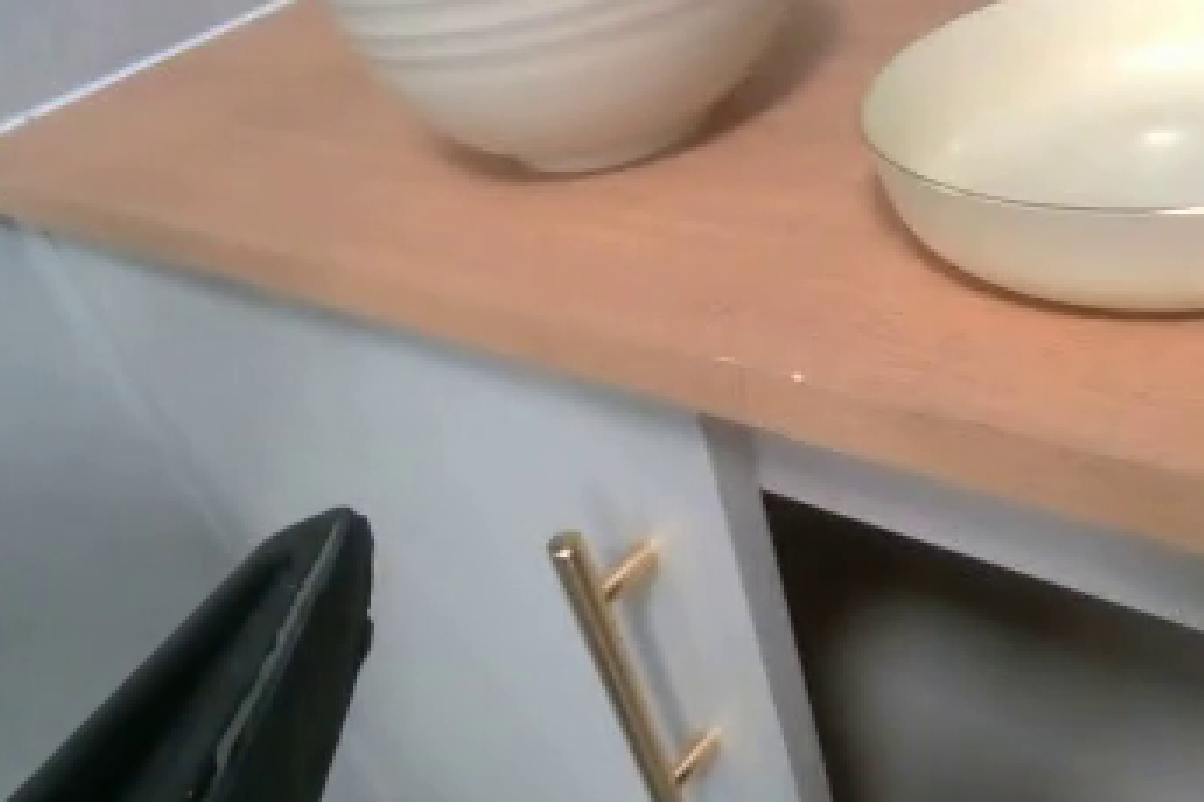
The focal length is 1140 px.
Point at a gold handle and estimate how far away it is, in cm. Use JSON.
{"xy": [589, 590], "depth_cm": 34.5}
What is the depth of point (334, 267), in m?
0.336
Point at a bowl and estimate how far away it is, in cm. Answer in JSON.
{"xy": [561, 43], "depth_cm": 28.8}
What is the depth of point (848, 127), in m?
0.343
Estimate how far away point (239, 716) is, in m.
0.087
